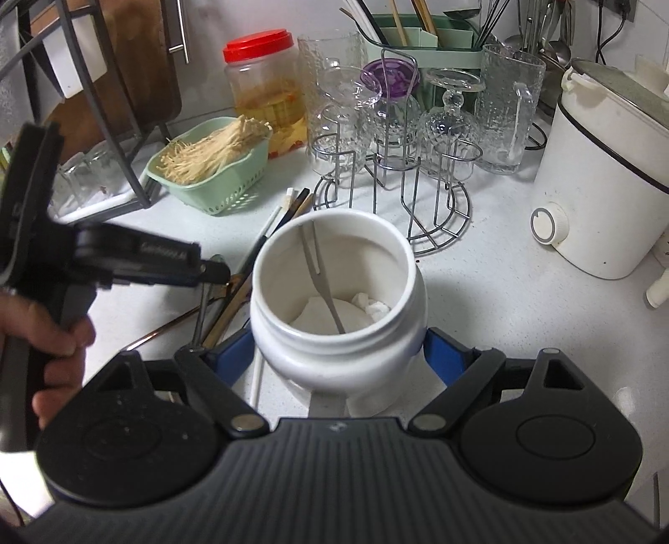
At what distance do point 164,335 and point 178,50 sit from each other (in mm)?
353

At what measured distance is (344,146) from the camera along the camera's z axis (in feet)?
0.927

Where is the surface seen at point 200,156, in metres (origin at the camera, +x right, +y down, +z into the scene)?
(-0.155, -0.115, 0.308)

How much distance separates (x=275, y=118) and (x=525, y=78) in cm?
30.2

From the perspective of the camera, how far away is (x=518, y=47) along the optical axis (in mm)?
329

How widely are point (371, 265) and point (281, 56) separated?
1.034 feet

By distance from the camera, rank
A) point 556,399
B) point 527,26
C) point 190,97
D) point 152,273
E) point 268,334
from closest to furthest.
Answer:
point 556,399
point 268,334
point 152,273
point 527,26
point 190,97

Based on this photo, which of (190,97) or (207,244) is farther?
(190,97)

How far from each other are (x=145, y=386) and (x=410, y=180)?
0.332m

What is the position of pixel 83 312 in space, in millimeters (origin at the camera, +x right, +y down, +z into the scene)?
(-164, 34, 147)

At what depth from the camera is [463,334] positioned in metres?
0.224

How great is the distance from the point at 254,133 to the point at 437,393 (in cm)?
29.6

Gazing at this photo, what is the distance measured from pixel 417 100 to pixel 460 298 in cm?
18.7

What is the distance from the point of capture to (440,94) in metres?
0.261

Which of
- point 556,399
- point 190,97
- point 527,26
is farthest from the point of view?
point 190,97

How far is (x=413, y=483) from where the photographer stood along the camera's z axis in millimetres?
40

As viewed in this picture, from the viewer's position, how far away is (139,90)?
0.314m

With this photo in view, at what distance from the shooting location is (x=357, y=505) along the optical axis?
0.119 feet

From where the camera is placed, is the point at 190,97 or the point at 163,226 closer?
the point at 163,226

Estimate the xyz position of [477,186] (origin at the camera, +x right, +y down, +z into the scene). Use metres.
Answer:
(0.163, -0.086, 0.333)

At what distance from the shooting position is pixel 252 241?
303mm

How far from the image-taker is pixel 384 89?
246mm

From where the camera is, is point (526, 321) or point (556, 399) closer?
point (556, 399)
